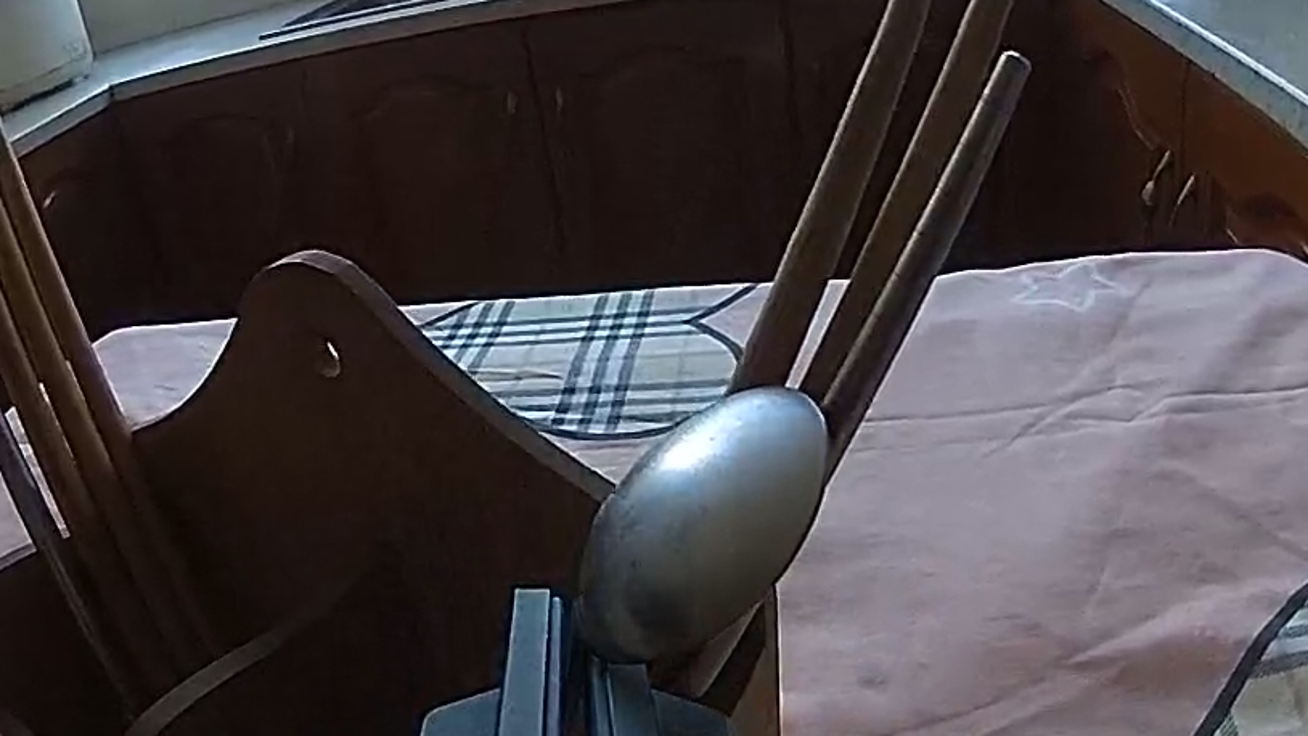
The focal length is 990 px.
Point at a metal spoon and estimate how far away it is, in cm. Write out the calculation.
Pixel: (712, 510)
Endpoints: (601, 655), (804, 397)
Span in pixels = sqrt((804 - 601)^2 + (655 - 397)^2) = 328 px
Physical span ≈ 3.7 cm
Depth = focal length * physical span / span in pixels = 990 * 3.7 / 328 = 11.2 cm
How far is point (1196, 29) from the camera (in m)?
0.672
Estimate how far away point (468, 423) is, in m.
0.146
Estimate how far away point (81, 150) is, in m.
1.416
